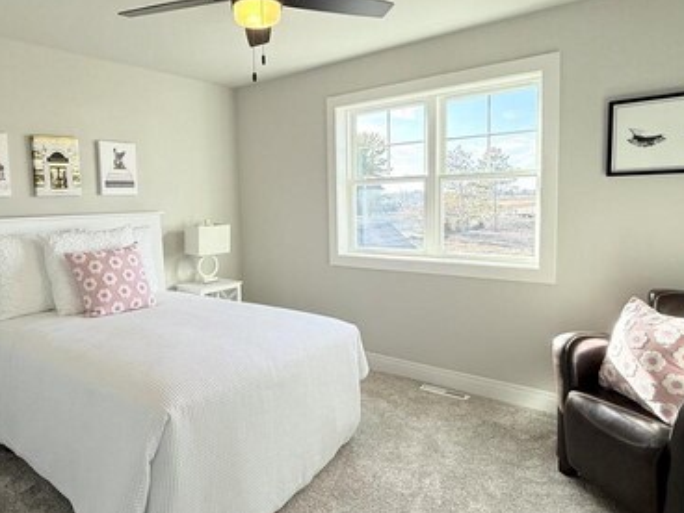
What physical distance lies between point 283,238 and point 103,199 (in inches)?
61.2

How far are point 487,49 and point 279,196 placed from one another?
2020 millimetres

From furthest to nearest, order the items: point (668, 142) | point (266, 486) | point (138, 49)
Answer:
1. point (138, 49)
2. point (668, 142)
3. point (266, 486)

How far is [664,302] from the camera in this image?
8.40 ft

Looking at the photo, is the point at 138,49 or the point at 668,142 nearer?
the point at 668,142

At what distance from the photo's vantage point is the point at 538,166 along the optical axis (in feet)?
10.2

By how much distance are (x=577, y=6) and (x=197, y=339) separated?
9.12 feet

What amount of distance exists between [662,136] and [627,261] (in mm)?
682

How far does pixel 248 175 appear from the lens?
174 inches

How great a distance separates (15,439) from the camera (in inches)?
85.3

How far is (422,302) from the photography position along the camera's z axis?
3.60m

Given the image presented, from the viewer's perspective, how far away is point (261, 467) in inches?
75.7

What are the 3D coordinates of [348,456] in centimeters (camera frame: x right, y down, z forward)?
(1, 106, 259)

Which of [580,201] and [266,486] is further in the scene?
[580,201]

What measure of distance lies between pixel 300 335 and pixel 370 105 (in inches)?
83.2

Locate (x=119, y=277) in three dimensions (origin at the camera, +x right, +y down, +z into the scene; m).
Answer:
(-1.37, 0.13, 2.76)

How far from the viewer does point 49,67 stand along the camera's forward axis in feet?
10.0

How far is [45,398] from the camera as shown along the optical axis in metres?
1.97

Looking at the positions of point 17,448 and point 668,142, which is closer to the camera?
point 17,448

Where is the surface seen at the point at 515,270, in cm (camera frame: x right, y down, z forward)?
(109, 8, 320)

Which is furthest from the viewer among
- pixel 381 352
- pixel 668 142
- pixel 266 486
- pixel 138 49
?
pixel 381 352

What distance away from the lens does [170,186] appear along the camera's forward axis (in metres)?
3.90

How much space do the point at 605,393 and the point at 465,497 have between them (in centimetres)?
81
